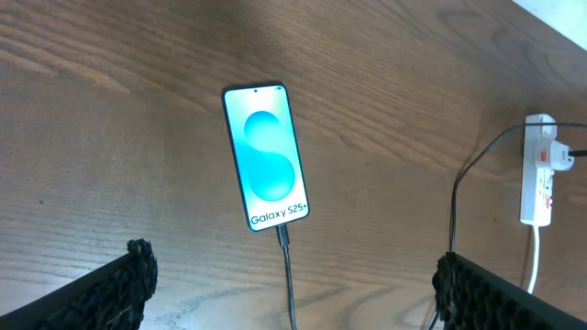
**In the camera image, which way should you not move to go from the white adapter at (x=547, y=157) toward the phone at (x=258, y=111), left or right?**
Right.

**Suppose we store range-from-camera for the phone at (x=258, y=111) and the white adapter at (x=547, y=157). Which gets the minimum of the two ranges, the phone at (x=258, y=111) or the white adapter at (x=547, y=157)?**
The phone.

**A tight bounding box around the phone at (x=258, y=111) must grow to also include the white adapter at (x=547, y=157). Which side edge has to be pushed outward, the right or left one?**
Right.

